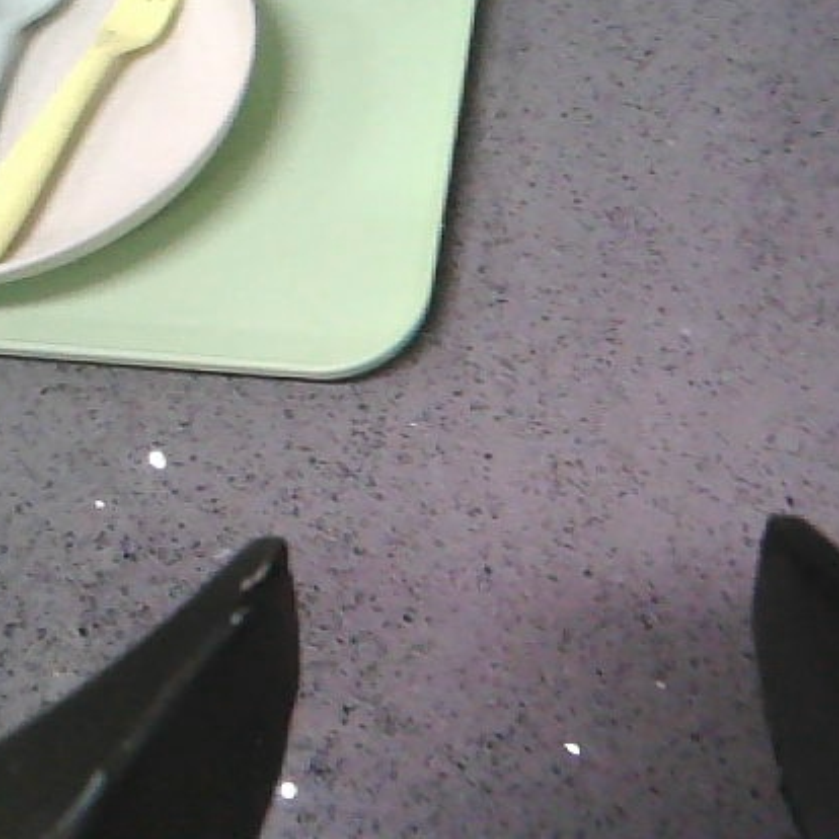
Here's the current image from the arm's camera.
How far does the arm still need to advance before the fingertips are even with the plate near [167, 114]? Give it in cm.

The remaining forward travel before the fingers are even with the plate near [167, 114] is 29.3 centimetres.

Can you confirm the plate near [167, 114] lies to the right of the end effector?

No

